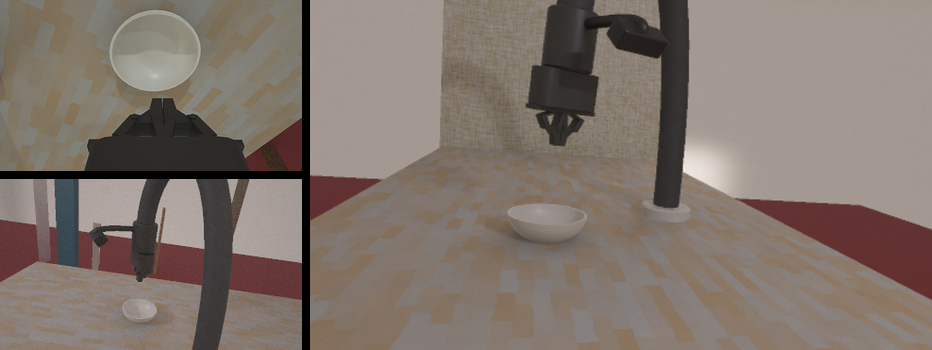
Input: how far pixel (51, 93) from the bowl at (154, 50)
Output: 17.8 cm
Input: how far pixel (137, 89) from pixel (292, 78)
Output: 24.3 cm
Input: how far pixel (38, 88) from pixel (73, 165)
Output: 21.8 cm
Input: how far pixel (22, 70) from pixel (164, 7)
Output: 21.9 cm
